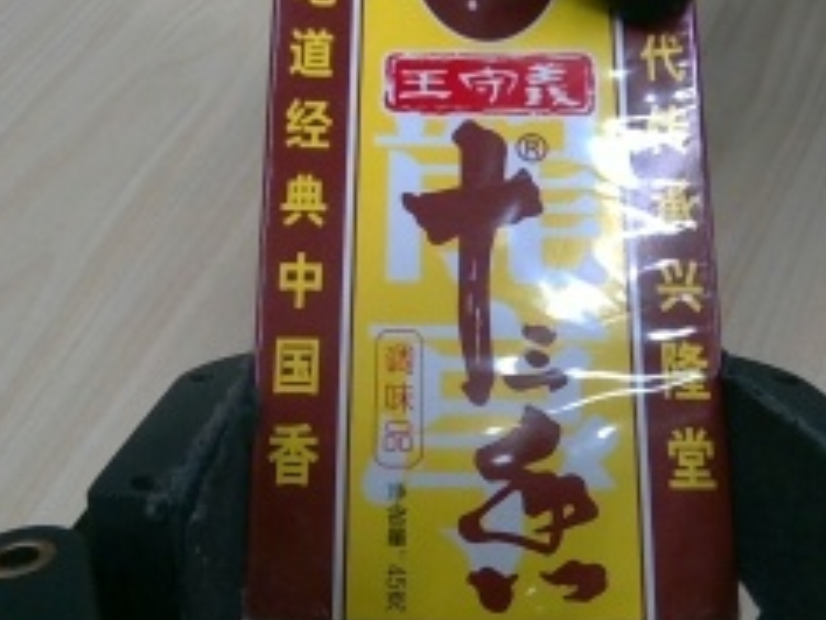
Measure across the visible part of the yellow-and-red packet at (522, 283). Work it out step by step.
Physical span ≈ 5.3 cm
Opposite edges: (264, 283), (712, 283)
Span in pixels = 712 − 264 = 448 px
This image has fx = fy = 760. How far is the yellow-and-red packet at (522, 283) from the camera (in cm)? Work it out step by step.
Distance from the camera = focal length × physical span / span in pixels = 760 × 5.3 / 448 = 9.0 cm
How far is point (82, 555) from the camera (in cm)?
6.4
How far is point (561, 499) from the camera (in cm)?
8.5
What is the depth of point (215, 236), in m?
0.214
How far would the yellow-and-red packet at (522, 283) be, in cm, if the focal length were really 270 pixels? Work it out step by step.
Distance from the camera = focal length × physical span / span in pixels = 270 × 5.3 / 448 = 3.2 cm
